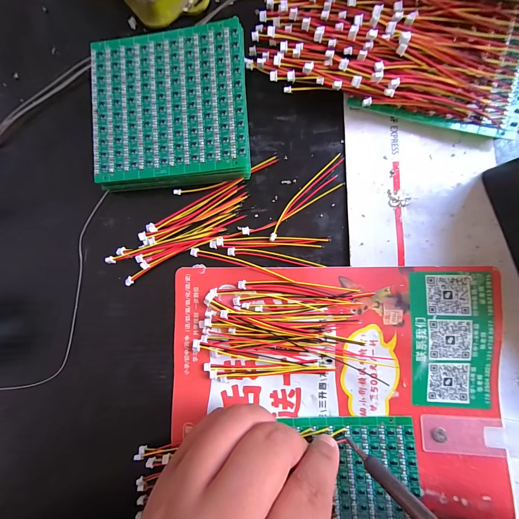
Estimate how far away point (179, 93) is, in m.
0.17
